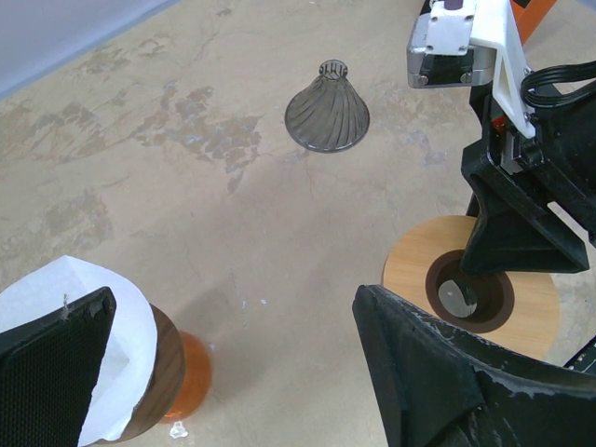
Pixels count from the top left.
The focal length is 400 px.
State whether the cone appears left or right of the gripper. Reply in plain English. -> In the photo, the cone is found to the right of the gripper.
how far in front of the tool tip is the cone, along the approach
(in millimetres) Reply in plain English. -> For the fingertips to be even with the cone, the arm must advance 359 millimeters.
